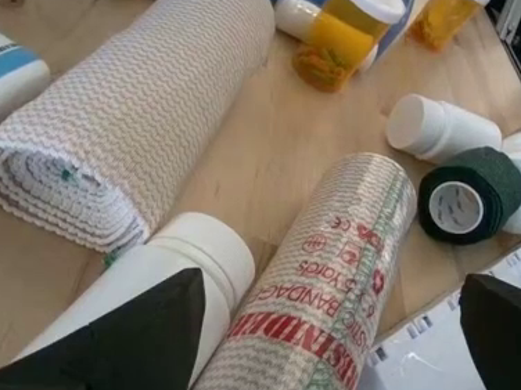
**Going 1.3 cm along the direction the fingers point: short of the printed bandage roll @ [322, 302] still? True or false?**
true

